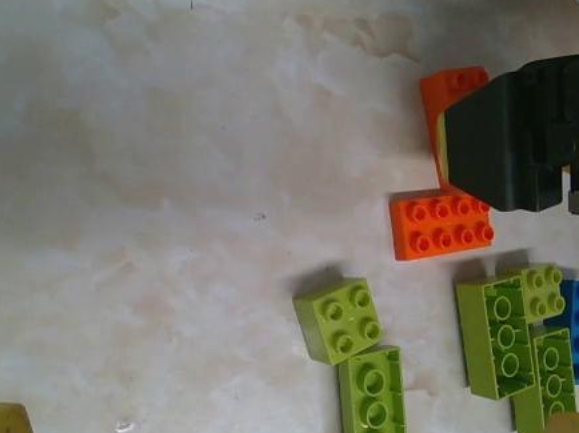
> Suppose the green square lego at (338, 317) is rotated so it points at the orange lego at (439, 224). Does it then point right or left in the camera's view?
Right
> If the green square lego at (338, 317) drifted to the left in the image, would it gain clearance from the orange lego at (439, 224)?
Yes
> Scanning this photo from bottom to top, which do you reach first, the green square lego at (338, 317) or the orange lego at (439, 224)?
The green square lego
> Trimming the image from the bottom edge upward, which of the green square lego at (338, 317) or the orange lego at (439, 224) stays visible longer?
The orange lego
